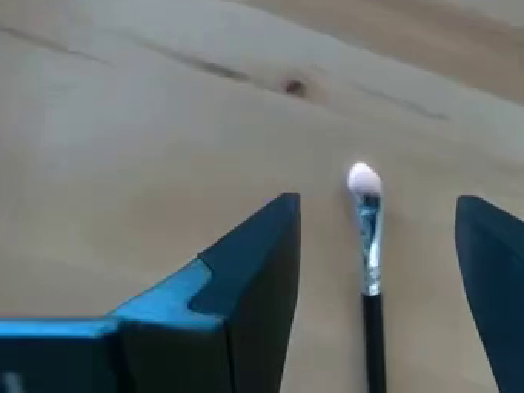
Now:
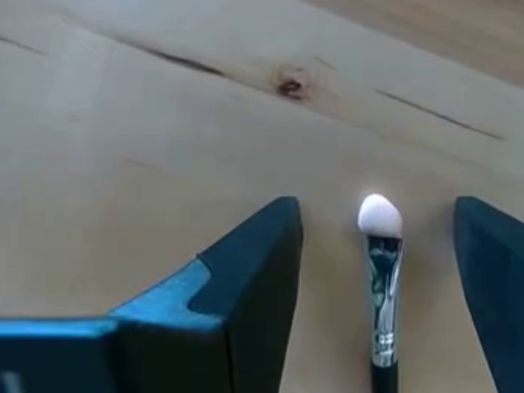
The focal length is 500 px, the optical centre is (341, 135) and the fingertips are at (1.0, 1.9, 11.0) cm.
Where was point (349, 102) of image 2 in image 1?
[336, 96]
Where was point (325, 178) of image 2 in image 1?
[321, 153]
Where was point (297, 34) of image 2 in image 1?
[299, 50]
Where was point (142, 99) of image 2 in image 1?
[186, 98]
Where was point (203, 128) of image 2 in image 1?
[233, 118]
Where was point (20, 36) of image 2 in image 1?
[94, 52]
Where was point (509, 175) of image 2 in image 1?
[457, 146]
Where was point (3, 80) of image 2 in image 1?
[81, 86]
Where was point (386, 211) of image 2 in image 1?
[369, 176]
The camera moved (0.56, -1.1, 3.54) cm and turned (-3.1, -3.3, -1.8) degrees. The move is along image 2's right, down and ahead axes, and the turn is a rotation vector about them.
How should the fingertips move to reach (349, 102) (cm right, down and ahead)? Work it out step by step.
Match in image 1: (336, 96)
Lens distortion: small
With the camera's turn undone = (336, 96) rotated by (3.1, 3.3, 1.8) degrees = (367, 69)
Disparity in y = 69 - 102 = -33 px
Pixels from centre = 69 - 135 = -66 px
Depth = (focal length × move down - pixels from centre × move ahead) / disparity = (500 × (-1.1) - (-66) × 3.54) / (-33) = (-550 - (-233.64)) / (-33) = -316.36 / (-33) = 9.6 cm
Right of the camera = (x - centre x) × depth / focal length = (349 - 341) × 9.6 / 500 = 0.2 cm
Down from the camera = (y - centre y) × depth / focal length = (102 - 135) × 9.6 / 500 = -0.6 cm
Offset = (right, down, depth) - fingertips = (0.2, -0.6, 9.6) - (1.0, 1.9, 11.0) = (-0.8, -2.5, -1.4) cm
Would closing now pinch that exact spot? no
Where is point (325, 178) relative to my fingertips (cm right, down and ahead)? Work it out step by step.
Match in image 1: (321, 153)
Lens distortion: small
With the camera's turn undone = (321, 153) rotated by (3.1, 3.3, 1.8) degrees = (350, 126)
Disparity in y = 126 - 178 = -52 px
Pixels from centre = 126 - 135 = -9 px
Depth = (focal length × move down - pixels from centre × move ahead) / disparity = (500 × (-1.1) - (-9) × 3.54) / (-52) = (-550 - (-31.86)) / (-52) = -518.14 / (-52) = 10.0 cm
Right of the camera = (x - centre x) × depth / focal length = (325 - 341) × 10.0 / 500 = -0.3 cm
Down from the camera = (y - centre y) × depth / focal length = (178 - 135) × 10.0 / 500 = 0.9 cm
Offset = (right, down, depth) - fingertips = (-0.3, 0.9, 10.0) - (1.0, 1.9, 11.0) = (-1.3, -1.0, -1.0) cm
Would closing now pinch that exact spot? maybe
